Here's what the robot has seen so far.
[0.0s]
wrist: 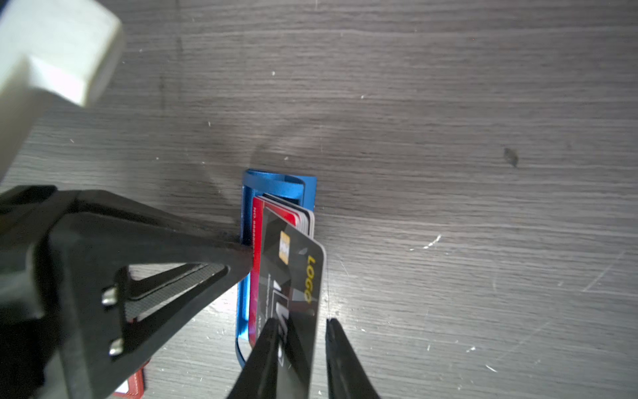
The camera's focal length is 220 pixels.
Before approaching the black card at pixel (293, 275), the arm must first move 0.7 cm left and 2.1 cm up.
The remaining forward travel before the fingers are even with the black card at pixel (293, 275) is 0.7 cm.
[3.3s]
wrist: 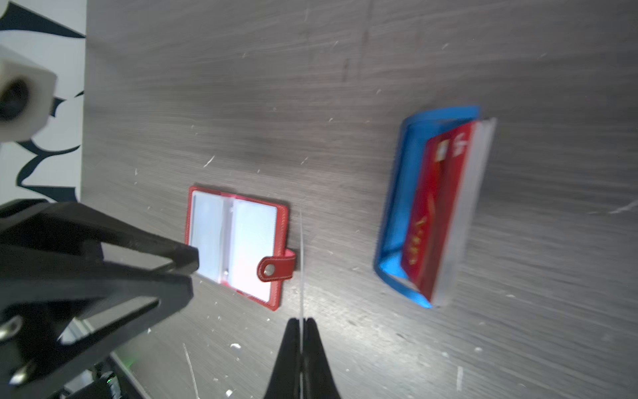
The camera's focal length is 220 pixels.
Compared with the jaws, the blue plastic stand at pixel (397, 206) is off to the right.
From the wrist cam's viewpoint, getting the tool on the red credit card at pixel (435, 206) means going up.
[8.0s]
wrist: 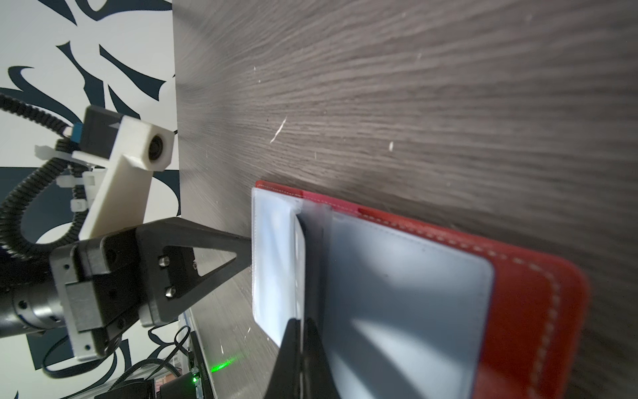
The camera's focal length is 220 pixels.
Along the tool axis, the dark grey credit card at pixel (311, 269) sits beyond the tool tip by 2.3 cm.
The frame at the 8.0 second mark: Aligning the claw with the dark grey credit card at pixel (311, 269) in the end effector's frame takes 0.0 cm left and 0.9 cm up.
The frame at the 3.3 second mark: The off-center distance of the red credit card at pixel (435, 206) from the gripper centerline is 6.8 cm right.
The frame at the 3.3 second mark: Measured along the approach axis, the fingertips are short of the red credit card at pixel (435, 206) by 4.6 cm.
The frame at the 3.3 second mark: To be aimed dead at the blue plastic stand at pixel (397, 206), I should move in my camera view up.
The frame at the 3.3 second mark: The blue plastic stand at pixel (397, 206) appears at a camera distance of 16.6 cm.
